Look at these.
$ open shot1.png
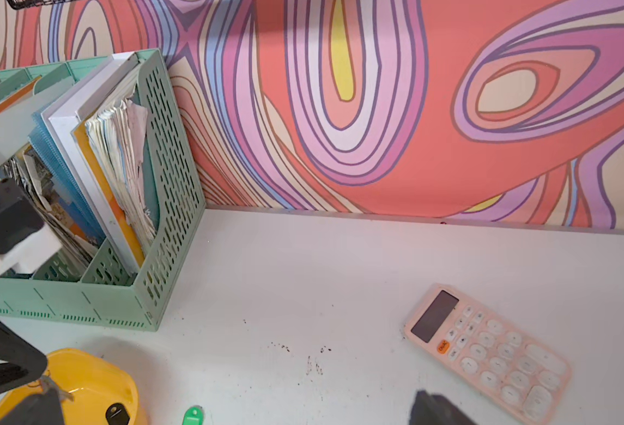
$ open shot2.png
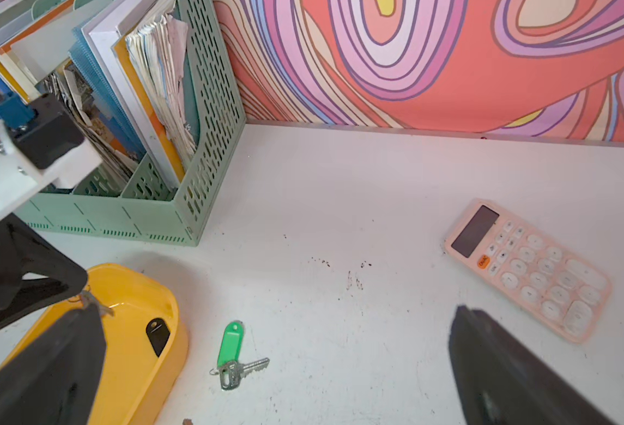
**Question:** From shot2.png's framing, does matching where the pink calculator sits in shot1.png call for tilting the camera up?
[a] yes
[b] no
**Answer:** a

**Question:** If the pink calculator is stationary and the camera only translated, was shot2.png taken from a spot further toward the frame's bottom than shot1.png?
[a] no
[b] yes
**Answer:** b

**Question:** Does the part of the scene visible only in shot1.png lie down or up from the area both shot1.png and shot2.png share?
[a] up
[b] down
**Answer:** a

